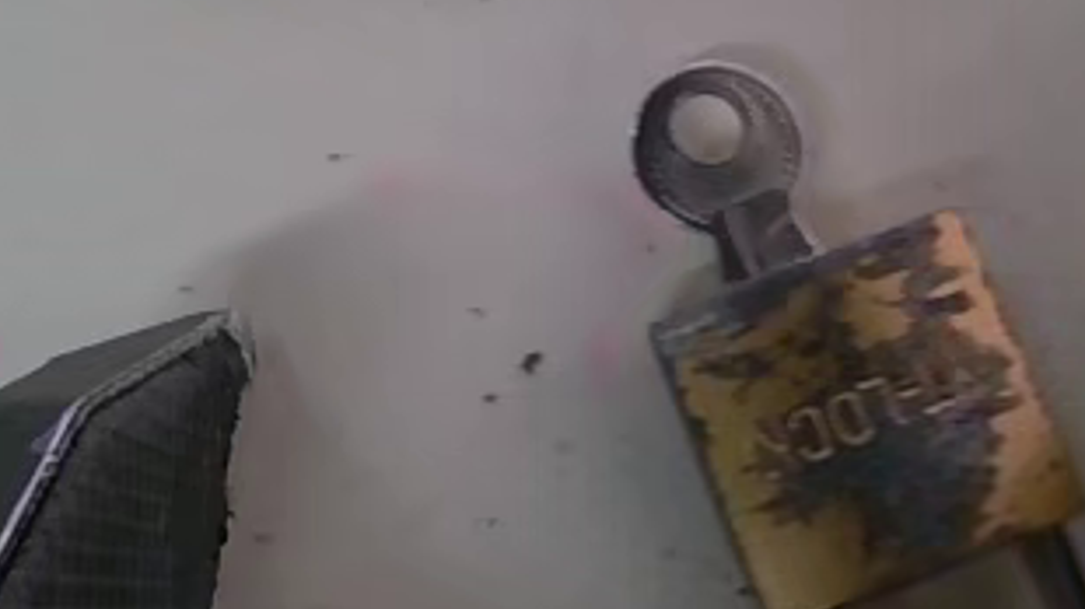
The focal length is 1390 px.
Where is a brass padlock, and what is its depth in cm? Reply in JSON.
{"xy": [873, 432], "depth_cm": 9.4}
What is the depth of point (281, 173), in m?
0.11
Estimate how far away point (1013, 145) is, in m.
0.11
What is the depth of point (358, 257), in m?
0.11
